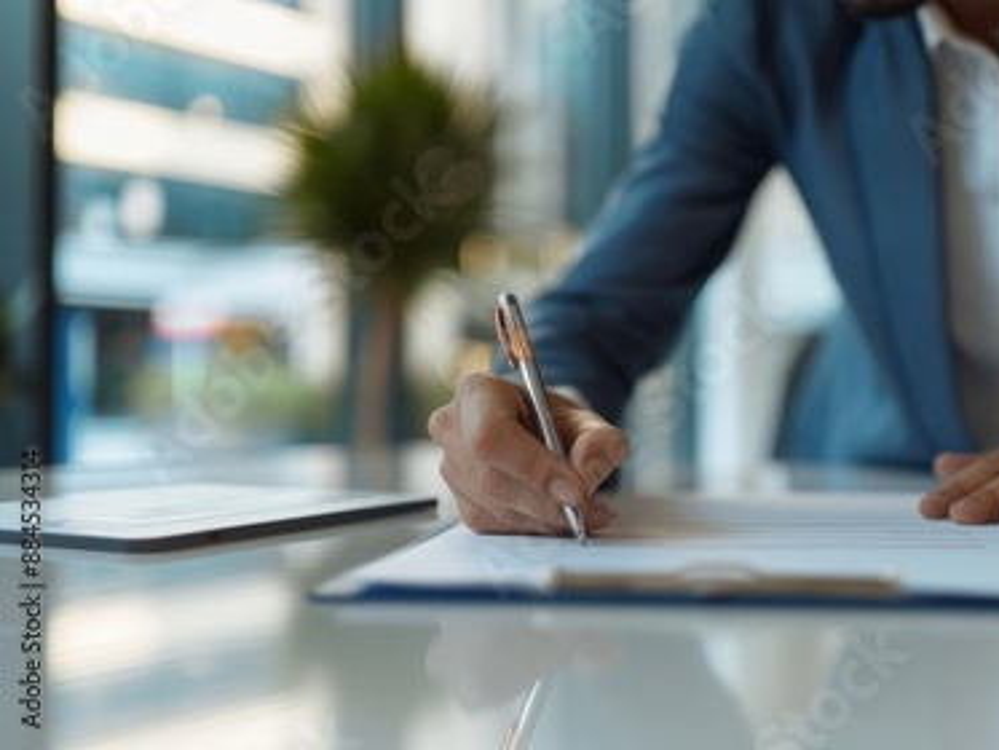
Query: i need the depth for the white paper document seen at (753,550)
[A] 32 in
[B] 21 in
Result: B
Query: i need the depth for the pen seen at (534,387)
[A] 24 in
[B] 48 in
[C] 95 in
[D] 190 in
Result: A
Query: i need the depth for the suit jacket lapel seen at (906,229)
[A] 72 in
[B] 8 in
[C] 34 in
[D] 16 in
Result: C
Query: For the log: distance between the white paper document seen at (753,550) and the suit jacket lapel seen at (906,229)?
[A] 5 in
[B] 8 in
[C] 14 in
[D] 3 in
Result: C
